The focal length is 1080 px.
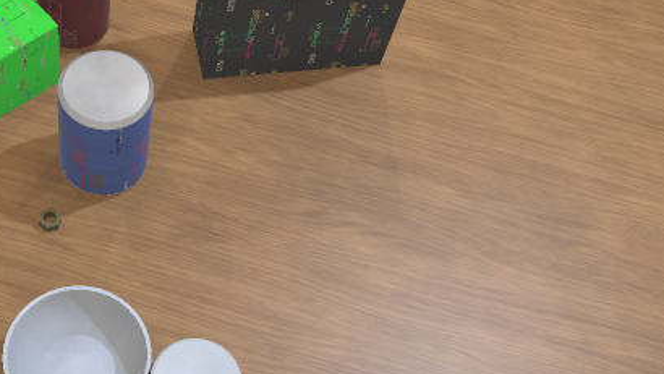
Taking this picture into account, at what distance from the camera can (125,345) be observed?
80.8 centimetres

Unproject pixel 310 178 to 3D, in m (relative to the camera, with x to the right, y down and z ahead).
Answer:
(-0.019, -0.007, 0.930)

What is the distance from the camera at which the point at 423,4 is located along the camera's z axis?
105.3 cm

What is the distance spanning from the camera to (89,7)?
35.39 inches

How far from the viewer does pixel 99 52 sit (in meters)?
0.819

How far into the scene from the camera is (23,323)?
78.2cm

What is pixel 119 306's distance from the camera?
0.801m

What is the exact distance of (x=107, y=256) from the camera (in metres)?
0.856

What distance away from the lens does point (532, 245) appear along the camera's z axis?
0.942 m

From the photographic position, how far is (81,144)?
0.815m
